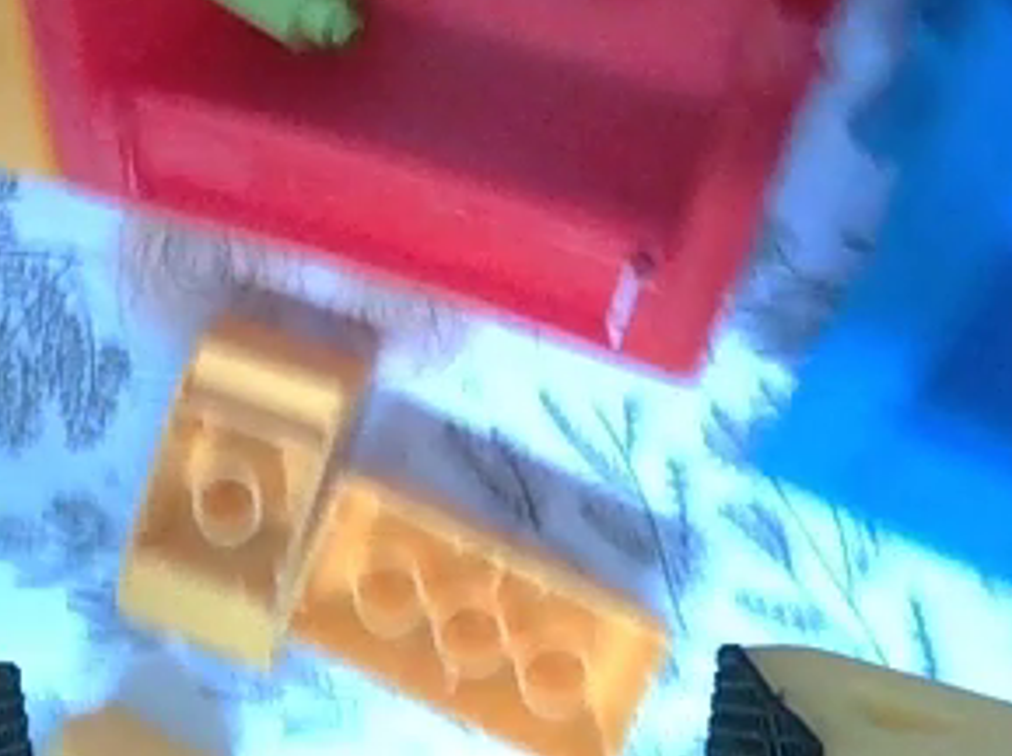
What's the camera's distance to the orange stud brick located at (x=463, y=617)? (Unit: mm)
242
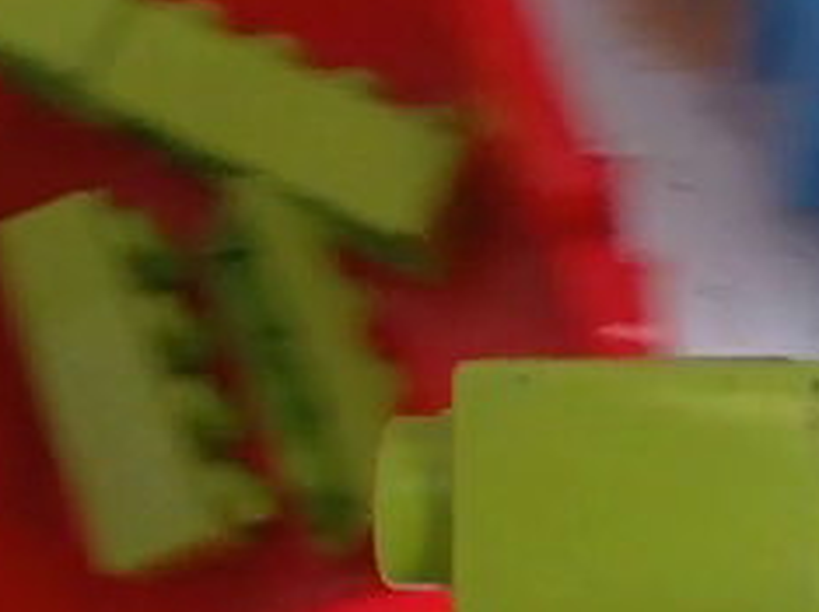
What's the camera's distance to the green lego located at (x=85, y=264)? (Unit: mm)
227
